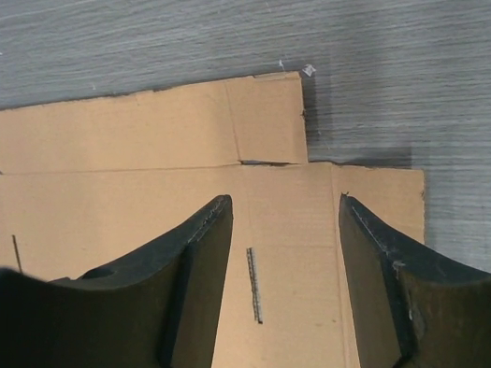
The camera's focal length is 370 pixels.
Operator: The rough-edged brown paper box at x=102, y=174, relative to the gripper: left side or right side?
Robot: left
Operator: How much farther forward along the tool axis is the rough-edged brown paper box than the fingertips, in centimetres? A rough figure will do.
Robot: 10
